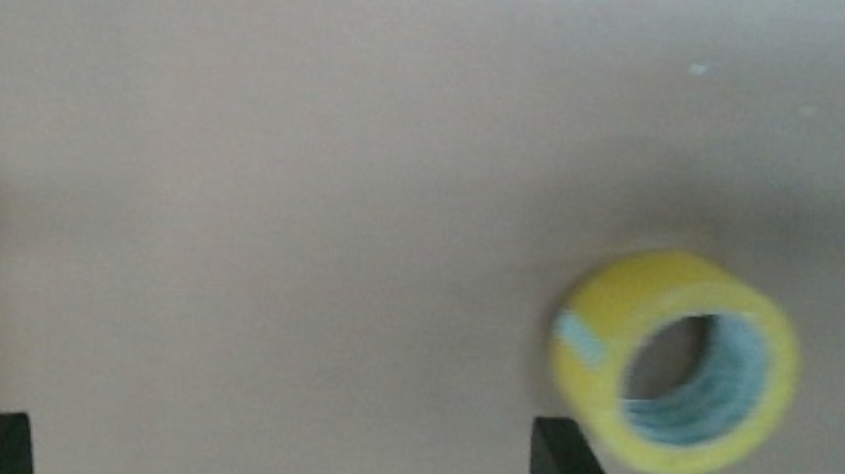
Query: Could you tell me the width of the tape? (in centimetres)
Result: 11.9
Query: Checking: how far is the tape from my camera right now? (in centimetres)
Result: 43.7
